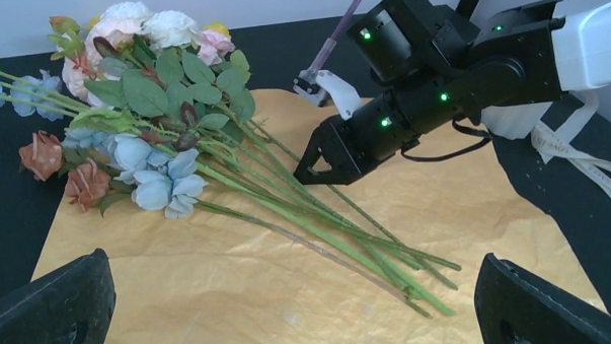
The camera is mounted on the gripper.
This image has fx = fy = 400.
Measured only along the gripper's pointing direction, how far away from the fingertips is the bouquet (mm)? 323 mm
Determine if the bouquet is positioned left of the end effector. yes
